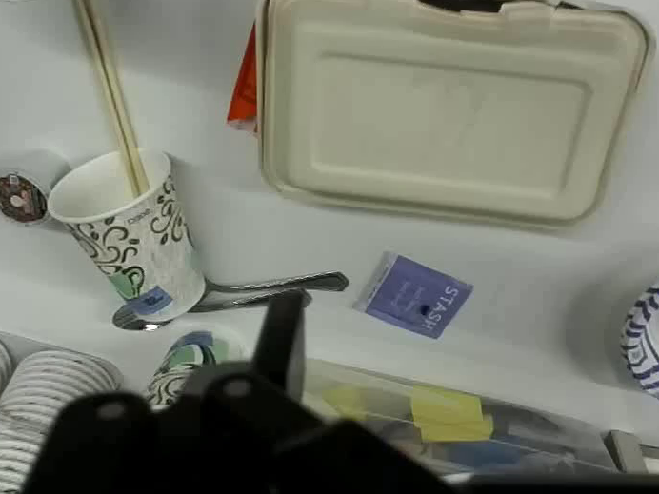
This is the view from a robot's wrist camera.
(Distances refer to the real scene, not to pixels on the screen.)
Q: Pixel (479, 432) is how far from pixel (189, 37)? No need to be exact.
A: ~40 centimetres.
Q: What's farther from the viewpoint: pixel (479, 432) or pixel (356, 128)?
A: Pixel (479, 432).
Q: Report the depth value at pixel (214, 348). No need to be exact.
A: ~62 centimetres.
Q: depth check: pixel (189, 37) vs pixel (316, 393), which is farther
A: Pixel (316, 393).
Q: At what distance from the camera does pixel (599, 174) appear? No need to be exact.
A: ~47 centimetres.
Q: Camera distance of pixel (611, 297)? No need to be exact.
A: ~56 centimetres.
Q: What's the distance between pixel (214, 348) and pixel (356, 128)? No need to be exact.
A: ~26 centimetres.
